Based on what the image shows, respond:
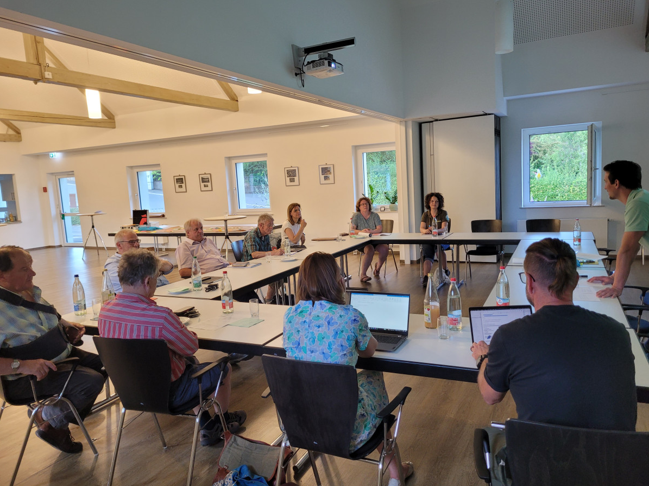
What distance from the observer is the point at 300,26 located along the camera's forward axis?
458 centimetres

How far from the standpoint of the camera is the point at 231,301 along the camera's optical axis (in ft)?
9.71

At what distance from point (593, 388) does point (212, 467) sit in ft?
6.31

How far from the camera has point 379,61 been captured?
6320mm

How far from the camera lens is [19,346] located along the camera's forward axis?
94.1 inches

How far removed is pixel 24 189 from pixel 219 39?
1141cm

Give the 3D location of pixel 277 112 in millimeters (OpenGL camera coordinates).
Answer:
(-917, 2544, -9011)

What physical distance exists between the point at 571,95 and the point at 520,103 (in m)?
0.75

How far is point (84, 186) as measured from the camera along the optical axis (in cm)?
1218

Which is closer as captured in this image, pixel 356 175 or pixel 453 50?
pixel 453 50

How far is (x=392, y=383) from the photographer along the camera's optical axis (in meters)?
3.34

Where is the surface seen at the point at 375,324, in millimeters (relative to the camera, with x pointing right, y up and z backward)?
(255, -405, -2316)

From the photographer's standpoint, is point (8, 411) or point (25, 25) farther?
point (8, 411)

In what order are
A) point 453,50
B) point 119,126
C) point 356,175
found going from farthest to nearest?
point 119,126, point 356,175, point 453,50

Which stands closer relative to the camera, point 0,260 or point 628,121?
point 0,260

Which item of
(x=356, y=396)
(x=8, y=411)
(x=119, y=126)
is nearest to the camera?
(x=356, y=396)

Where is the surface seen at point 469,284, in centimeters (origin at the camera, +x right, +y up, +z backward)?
(196, -56, -629)

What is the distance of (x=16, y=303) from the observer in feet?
7.98

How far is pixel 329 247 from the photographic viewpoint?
546 cm

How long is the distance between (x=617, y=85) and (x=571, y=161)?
1.26 metres

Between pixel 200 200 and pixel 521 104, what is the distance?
698 cm

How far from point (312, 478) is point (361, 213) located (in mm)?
4780

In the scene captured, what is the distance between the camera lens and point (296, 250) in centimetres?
536
